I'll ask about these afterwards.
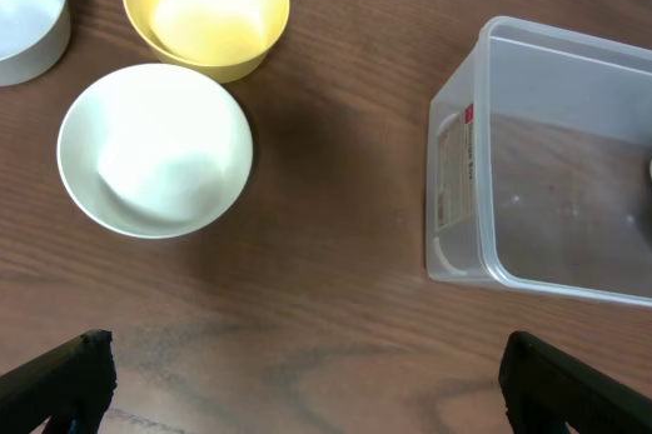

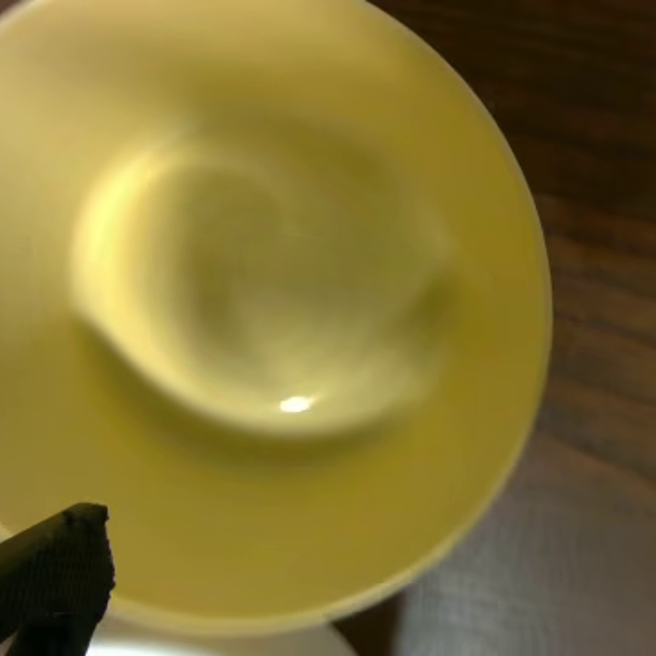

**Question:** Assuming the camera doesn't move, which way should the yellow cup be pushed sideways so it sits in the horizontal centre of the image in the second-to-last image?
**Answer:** right

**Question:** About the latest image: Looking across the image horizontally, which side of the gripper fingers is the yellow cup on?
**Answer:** left

